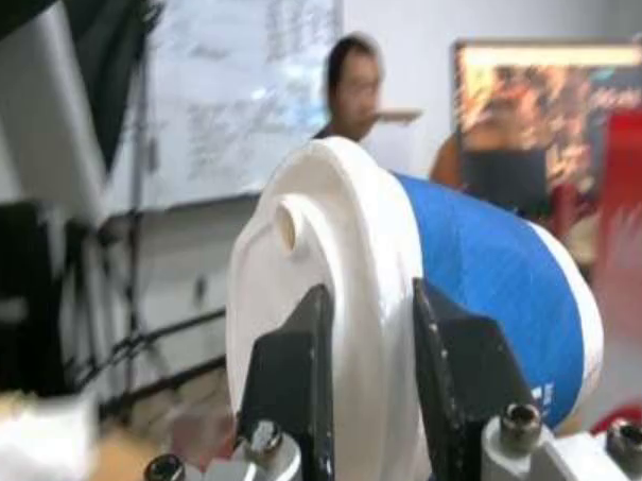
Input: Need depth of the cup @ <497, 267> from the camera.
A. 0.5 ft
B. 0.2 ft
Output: A. 0.5 ft
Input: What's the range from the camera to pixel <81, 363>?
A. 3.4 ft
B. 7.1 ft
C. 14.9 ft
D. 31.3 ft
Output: B. 7.1 ft
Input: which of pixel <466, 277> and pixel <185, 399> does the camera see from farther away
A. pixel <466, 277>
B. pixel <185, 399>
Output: B. pixel <185, 399>
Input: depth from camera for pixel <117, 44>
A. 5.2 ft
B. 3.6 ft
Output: B. 3.6 ft
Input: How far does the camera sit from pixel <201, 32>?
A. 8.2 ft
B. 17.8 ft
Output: A. 8.2 ft
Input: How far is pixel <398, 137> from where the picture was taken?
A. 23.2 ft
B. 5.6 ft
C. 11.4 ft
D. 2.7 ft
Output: C. 11.4 ft
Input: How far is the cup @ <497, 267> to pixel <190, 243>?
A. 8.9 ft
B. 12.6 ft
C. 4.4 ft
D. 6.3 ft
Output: A. 8.9 ft
